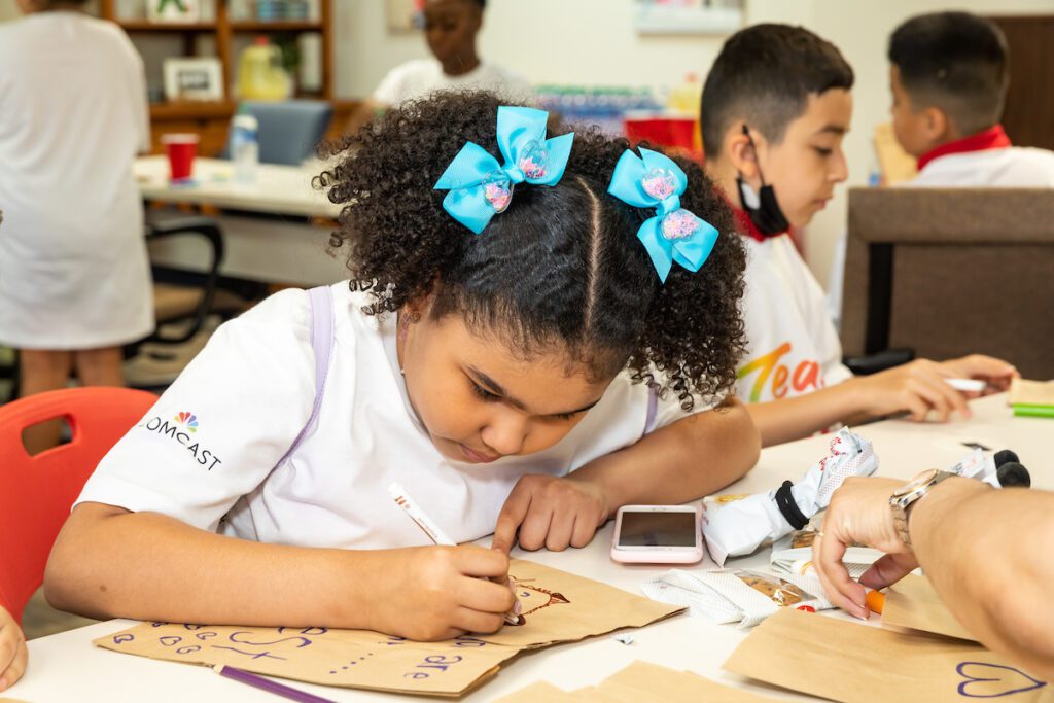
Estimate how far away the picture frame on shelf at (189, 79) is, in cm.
620.3
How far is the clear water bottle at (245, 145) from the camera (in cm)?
393.8
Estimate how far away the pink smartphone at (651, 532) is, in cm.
114.7
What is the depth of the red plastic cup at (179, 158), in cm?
392.8
